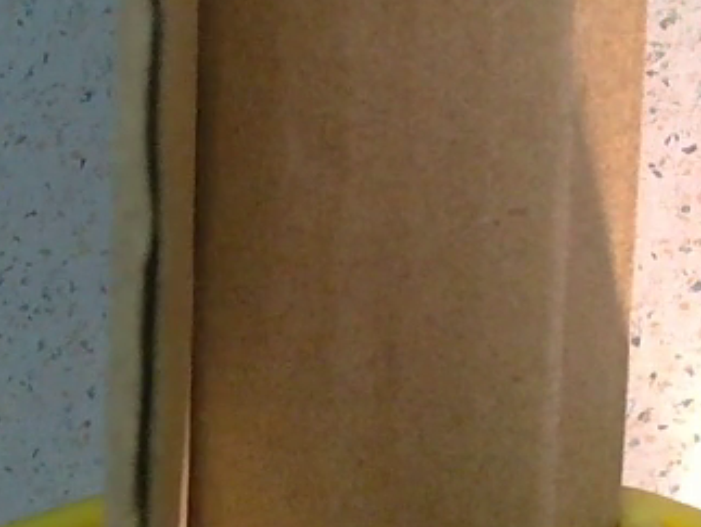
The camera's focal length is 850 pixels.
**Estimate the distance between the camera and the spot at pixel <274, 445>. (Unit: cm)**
7.2 centimeters

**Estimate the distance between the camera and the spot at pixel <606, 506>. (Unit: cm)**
7.9 centimeters

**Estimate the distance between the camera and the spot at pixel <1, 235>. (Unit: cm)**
25.4 centimeters

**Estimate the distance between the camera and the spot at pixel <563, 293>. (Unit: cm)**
7.0 centimeters

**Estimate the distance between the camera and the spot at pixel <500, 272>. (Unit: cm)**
7.0 centimeters

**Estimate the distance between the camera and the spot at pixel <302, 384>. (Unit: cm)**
7.2 centimeters

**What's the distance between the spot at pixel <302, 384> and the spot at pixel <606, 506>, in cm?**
3.1 centimeters

